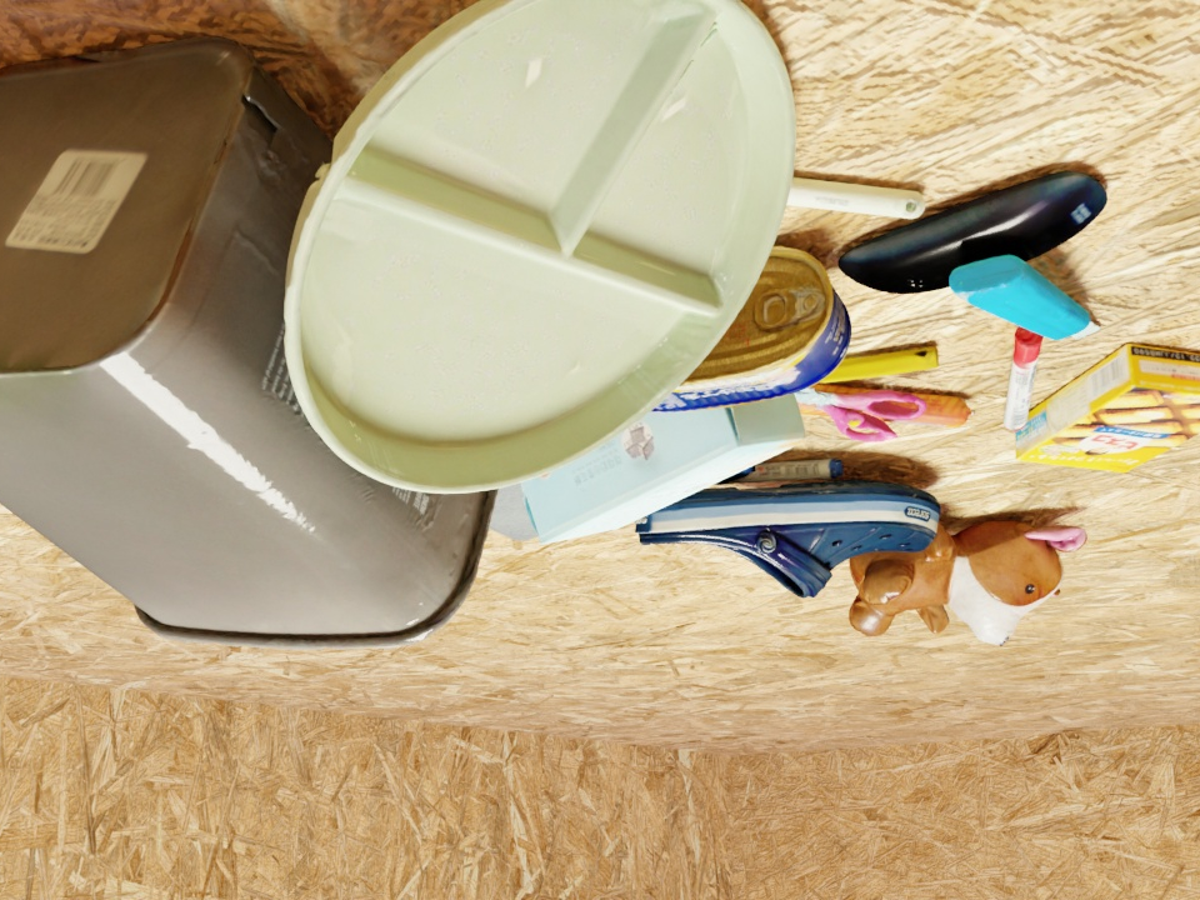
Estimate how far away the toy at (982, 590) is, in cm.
103.1
